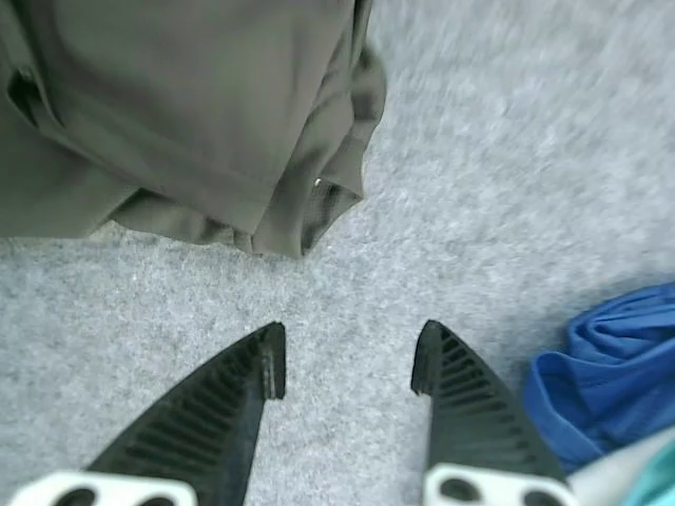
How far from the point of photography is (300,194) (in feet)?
0.62

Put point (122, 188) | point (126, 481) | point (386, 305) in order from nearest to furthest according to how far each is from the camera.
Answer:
point (126, 481), point (122, 188), point (386, 305)

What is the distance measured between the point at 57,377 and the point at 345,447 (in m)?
0.14

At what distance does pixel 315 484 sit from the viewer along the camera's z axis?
23.7 centimetres

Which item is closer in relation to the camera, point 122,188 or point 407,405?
point 122,188

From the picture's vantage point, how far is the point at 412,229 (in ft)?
0.67

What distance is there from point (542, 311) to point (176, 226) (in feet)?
0.54

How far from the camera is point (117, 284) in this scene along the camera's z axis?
0.21 metres

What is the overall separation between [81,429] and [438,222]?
7.39 inches

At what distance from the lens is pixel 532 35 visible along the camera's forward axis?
0.19 metres

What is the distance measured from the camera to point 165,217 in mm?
192

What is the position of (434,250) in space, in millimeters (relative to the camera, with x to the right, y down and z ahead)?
(46, 1, 209)

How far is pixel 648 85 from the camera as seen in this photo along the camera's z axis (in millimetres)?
195

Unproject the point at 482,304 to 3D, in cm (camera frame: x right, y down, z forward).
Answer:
(6.9, 2.6, 21.6)

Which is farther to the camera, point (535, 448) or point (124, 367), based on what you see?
point (124, 367)

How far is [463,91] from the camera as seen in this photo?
0.630 feet

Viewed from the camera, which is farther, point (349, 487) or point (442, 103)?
point (349, 487)

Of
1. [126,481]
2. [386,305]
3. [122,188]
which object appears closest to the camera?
[126,481]

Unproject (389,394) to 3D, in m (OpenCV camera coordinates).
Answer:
(0.028, 0.069, 0.226)

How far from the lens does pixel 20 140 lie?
18.1cm

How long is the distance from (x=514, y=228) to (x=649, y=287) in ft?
0.23

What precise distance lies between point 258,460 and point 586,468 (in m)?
0.14

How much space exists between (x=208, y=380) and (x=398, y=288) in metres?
0.12
